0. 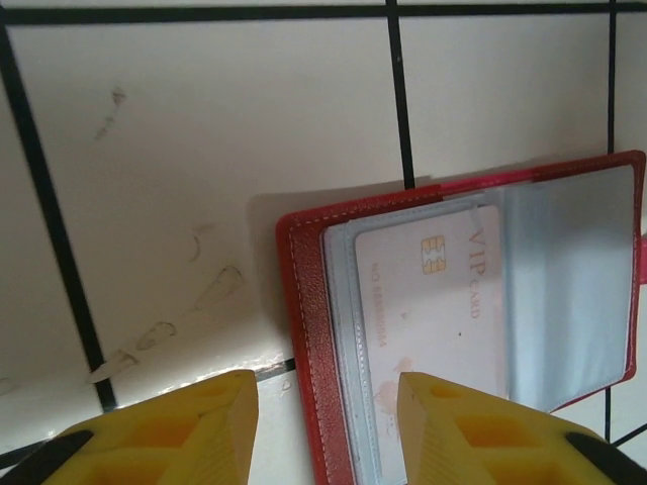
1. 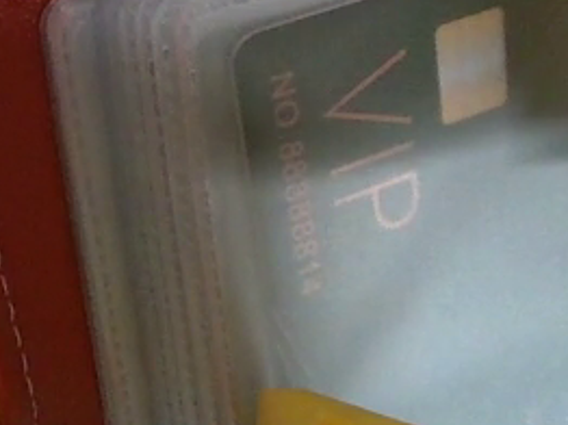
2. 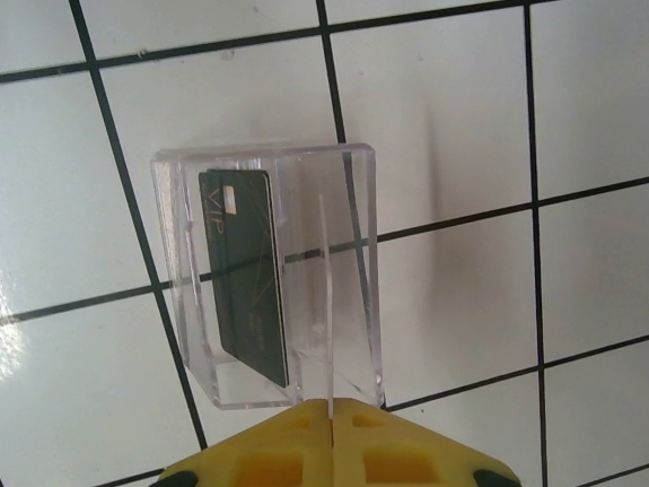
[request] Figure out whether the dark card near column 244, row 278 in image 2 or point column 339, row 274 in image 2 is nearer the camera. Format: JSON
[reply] {"value": "dark card near column 244, row 278 in image 2"}
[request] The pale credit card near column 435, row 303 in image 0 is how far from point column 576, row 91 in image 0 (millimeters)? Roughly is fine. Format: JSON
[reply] {"value_mm": 102}
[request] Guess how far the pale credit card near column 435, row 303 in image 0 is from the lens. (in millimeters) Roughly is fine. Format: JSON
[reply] {"value_mm": 130}
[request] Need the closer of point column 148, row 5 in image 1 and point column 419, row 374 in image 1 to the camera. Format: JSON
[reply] {"value": "point column 148, row 5 in image 1"}
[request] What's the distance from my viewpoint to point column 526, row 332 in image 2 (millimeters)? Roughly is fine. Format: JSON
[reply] {"value_mm": 258}
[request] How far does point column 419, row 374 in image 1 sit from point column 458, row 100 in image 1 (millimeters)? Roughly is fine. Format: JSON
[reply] {"value_mm": 33}
